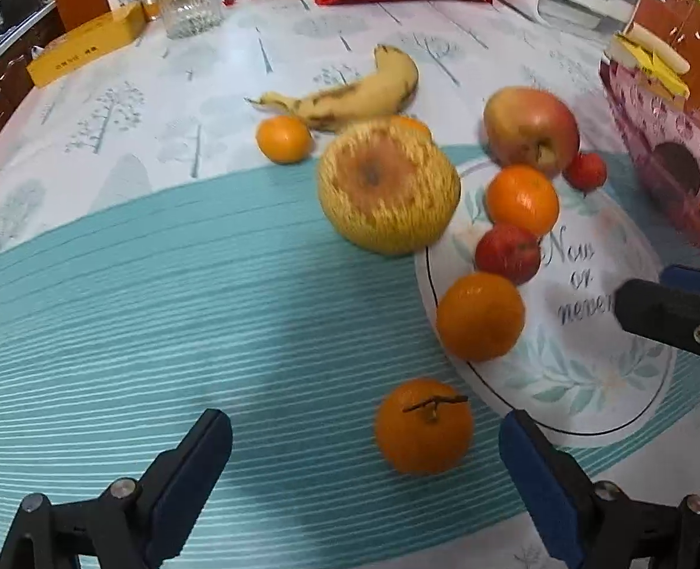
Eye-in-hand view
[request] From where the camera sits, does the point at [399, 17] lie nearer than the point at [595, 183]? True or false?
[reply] false
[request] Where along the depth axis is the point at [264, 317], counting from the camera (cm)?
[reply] 17.6 cm
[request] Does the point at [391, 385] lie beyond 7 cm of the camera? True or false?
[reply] true
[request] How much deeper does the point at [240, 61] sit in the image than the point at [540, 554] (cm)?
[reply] 17.8 cm
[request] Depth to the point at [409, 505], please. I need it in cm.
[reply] 13.6 cm
